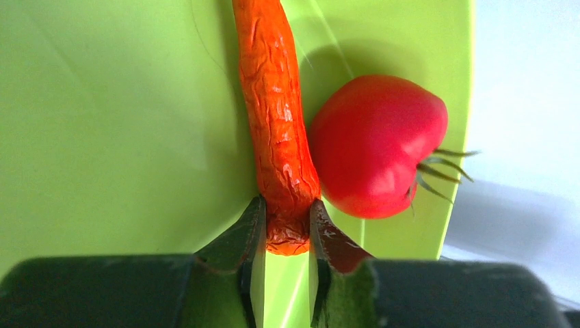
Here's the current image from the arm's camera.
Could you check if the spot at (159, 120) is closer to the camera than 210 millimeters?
Yes
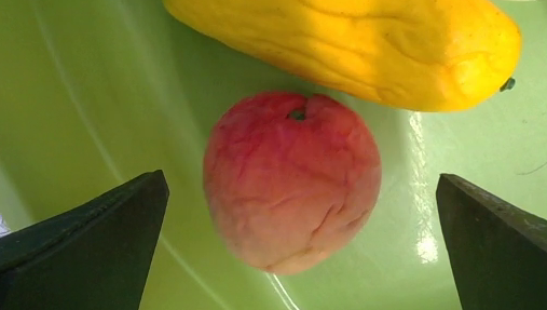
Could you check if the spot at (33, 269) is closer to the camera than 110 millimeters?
Yes
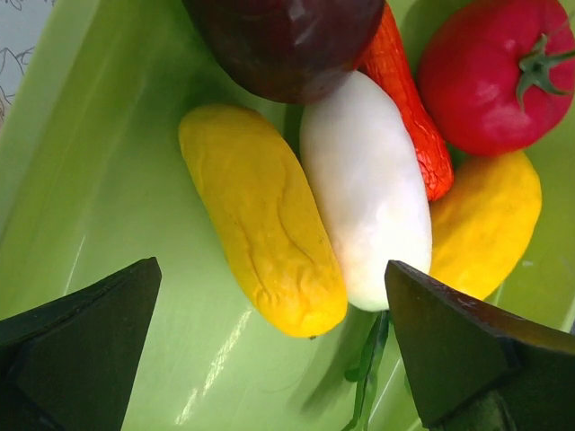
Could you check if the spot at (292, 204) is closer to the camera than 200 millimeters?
Yes
